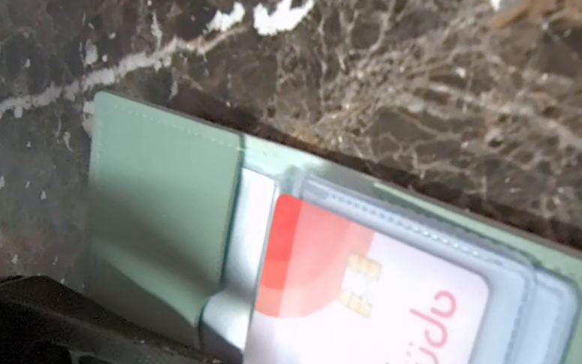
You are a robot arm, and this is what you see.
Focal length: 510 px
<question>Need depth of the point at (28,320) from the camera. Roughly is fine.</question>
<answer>16 centimeters, roughly.</answer>
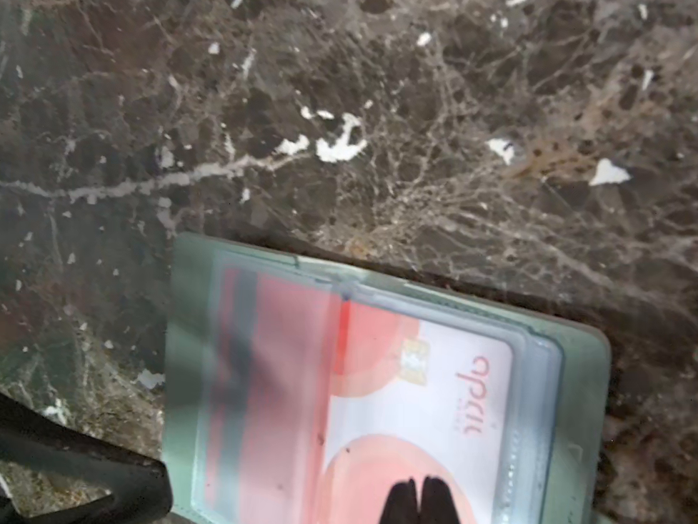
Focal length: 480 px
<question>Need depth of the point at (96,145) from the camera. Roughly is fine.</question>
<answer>26 centimeters, roughly.</answer>
